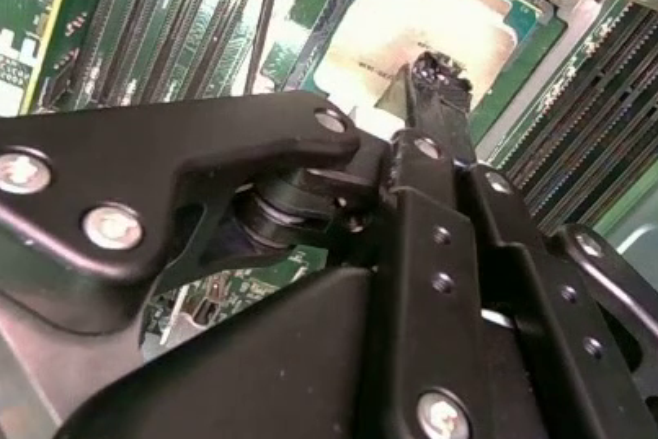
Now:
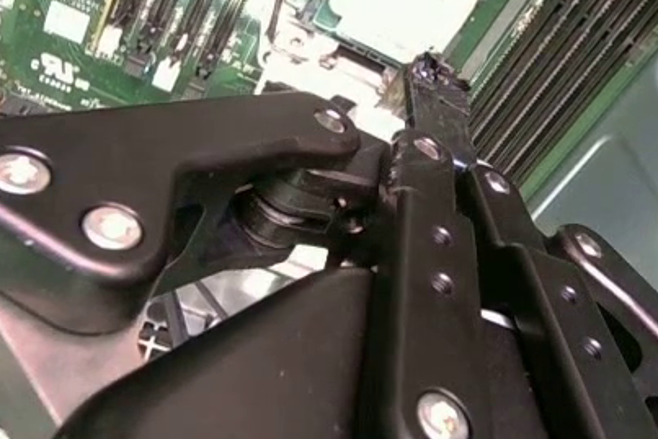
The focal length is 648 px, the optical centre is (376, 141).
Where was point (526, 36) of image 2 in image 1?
[555, 112]
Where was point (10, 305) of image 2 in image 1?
on the gripper
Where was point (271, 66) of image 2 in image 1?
hidden
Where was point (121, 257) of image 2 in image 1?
on the gripper
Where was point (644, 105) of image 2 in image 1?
out of view
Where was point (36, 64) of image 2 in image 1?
out of view
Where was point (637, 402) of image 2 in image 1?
on the gripper
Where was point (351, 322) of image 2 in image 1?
on the gripper
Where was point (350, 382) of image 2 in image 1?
on the gripper
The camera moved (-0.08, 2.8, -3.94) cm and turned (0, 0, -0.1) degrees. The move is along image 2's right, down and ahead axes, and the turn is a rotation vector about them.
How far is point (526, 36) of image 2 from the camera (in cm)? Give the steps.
Match in image 1: (555, 112)
Lens distortion: small
Without the rotation = (555, 112) rotated by (0, 0, 0.1) degrees = (555, 112)
Shift in y = 112 − 36 = 76 px
Pixels from centre = 112 − 141 = -29 px
Depth = (focal length × move down − pixels from centre × move ahead) / shift = (648 × 2.8 − (-29) × (-3.94)) / 76 = (1814.4 − 114.26) / 76 = 1700.14 / 76 = 22.4 cm
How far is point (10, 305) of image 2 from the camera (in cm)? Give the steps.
Match in image 1: it moves with the camera, so can't triangulate
Depth by eye ≈ 6.6 cm
